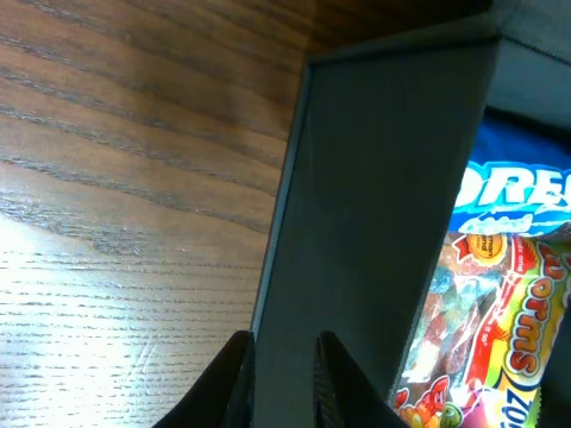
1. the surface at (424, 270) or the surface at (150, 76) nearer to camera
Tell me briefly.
Closer: the surface at (424, 270)
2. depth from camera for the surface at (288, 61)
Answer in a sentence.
Its depth is about 13.9 cm.
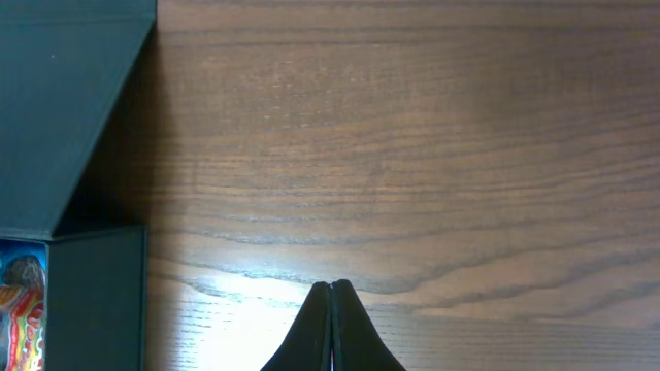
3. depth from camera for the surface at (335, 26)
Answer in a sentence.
Its depth is about 24.2 cm.
